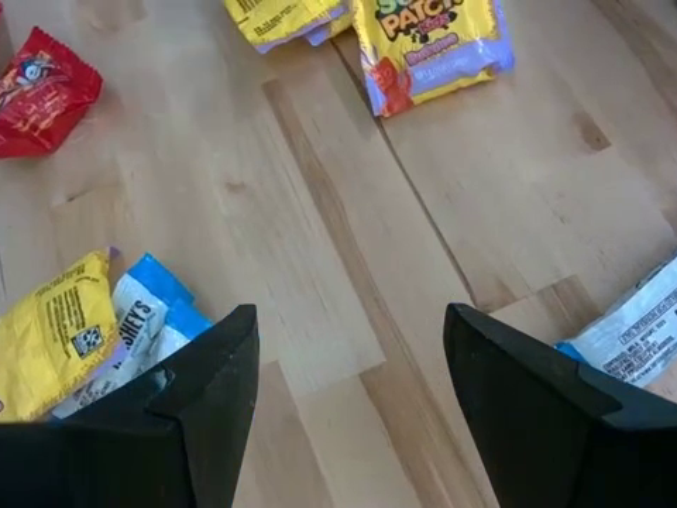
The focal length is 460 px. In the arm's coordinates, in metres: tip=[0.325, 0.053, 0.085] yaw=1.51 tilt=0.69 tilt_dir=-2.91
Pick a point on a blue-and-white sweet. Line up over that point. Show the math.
Blue-and-white sweet: pixel (676, 302)
Going straight down, the gripper lands at: (396, 356)
Offset right in the picture ≈ 0.104 m
Offset up in the picture ≈ 0.016 m
Picture right, in the arm's axes = (cos(yaw), sin(yaw)) = (cos(1.51), sin(1.51)) = (0.061, 0.998)
Picture up, in the arm's axes = (-sin(yaw), cos(yaw)) = (-0.998, 0.061)
Move = offset right × picture right + offset up × picture up = 0.104 × (0.061, 0.998) + 0.016 × (-0.998, 0.061) = (-0.010, 0.105) m
Target = tip + move = (0.325, 0.053) + (-0.010, 0.105) = (0.315, 0.158) m
Length of the move = √((-0.010)² + 0.105²) = 0.105 m
Lined up before moving (within 0.02 m)? 0.105 ≥ 0.02, so no
